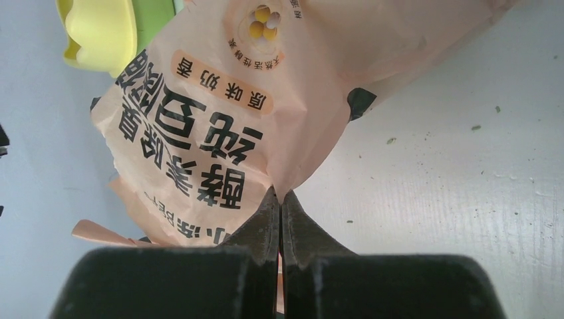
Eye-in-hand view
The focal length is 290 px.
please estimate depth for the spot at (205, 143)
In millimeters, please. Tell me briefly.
Maybe 143 mm.
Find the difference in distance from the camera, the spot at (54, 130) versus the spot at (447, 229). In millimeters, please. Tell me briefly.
Just about 522 mm.
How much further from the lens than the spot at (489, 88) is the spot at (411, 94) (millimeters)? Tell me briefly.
37 mm, approximately.
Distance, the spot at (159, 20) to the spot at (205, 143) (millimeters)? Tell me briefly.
Around 429 mm, point to point.
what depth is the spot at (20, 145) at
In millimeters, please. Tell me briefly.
Its depth is about 689 mm.
